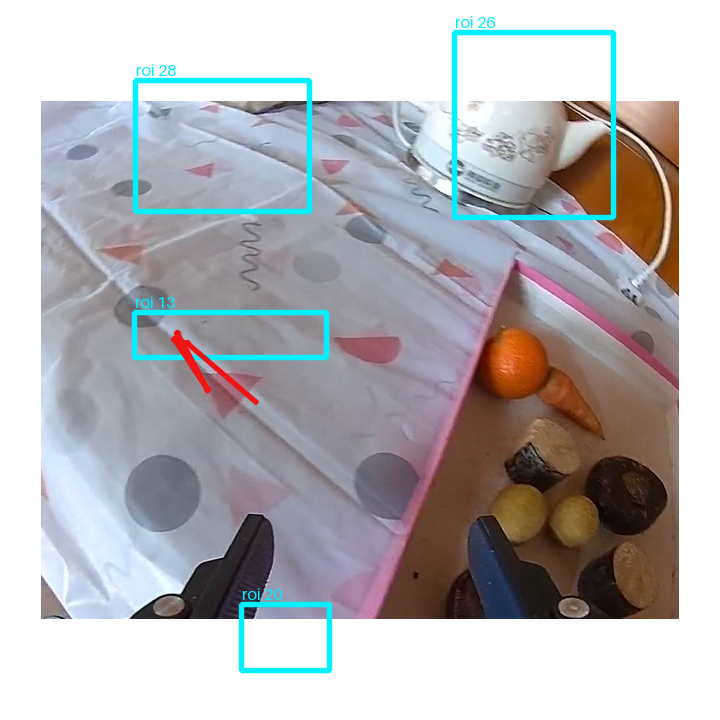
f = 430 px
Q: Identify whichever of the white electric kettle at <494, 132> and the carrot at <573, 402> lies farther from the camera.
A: white electric kettle
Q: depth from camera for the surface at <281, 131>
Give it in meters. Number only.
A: 0.394
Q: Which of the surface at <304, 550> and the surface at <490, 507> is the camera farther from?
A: surface at <490, 507>
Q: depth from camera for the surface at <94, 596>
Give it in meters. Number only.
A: 0.127
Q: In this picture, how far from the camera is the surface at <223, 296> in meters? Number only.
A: 0.222
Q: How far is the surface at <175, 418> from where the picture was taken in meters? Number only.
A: 0.167
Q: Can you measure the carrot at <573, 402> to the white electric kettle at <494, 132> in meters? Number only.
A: 0.274
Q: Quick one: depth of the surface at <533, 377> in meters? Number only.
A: 0.210
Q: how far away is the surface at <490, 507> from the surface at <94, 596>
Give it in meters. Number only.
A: 0.176
